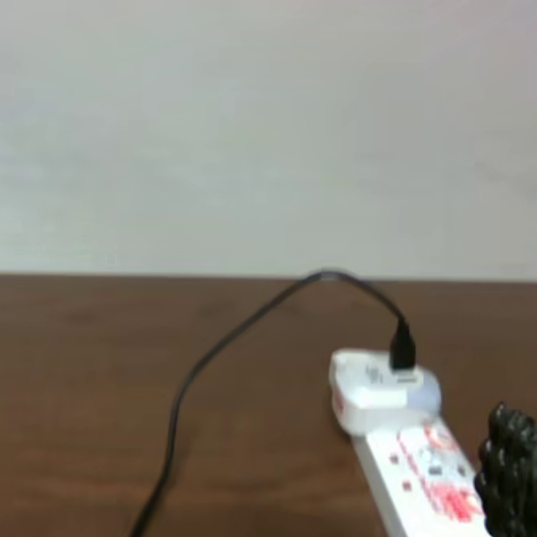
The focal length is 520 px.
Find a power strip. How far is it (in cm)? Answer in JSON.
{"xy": [387, 401], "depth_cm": 34.6}
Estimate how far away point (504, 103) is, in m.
0.559
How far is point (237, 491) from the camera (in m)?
0.340
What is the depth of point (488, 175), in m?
0.593
